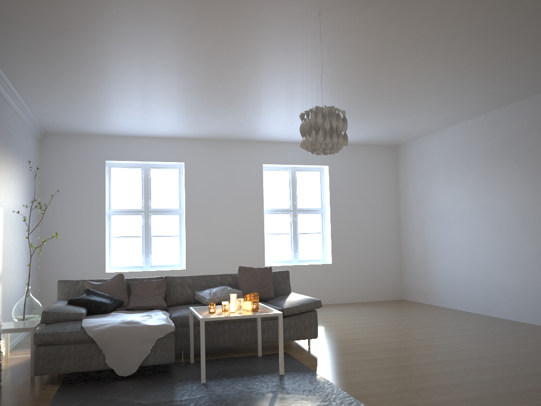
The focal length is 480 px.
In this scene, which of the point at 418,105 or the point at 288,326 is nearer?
the point at 288,326

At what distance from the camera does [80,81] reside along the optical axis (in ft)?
16.3

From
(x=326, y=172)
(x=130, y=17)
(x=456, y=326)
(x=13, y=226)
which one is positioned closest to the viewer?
(x=130, y=17)

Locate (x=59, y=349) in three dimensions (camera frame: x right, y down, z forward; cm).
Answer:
(-166, 115, 375)

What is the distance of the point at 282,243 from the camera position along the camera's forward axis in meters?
8.36

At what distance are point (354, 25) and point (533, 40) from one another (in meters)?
1.69

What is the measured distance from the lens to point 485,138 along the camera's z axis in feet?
21.9

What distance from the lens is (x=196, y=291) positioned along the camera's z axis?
531cm

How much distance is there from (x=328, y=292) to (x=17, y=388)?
545cm

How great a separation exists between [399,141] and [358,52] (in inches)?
170

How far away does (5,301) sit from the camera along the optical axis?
5079 mm

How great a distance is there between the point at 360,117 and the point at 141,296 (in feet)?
12.5

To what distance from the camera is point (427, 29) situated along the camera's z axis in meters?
3.95

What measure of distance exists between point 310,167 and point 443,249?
263cm

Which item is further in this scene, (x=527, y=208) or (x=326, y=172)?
(x=326, y=172)

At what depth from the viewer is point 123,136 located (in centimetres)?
749

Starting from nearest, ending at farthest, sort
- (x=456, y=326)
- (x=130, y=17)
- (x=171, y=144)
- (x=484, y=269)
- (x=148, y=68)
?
(x=130, y=17) → (x=148, y=68) → (x=456, y=326) → (x=484, y=269) → (x=171, y=144)

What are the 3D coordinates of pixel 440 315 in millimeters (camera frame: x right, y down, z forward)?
(2376, 1580, 6716)

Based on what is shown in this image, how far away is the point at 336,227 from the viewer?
8.39m

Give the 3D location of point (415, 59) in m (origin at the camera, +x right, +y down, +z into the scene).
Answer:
(1.38, -1.37, 4.61)

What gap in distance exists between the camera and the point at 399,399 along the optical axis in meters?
3.24

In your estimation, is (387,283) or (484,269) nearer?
(484,269)

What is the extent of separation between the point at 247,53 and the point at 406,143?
4.97 m
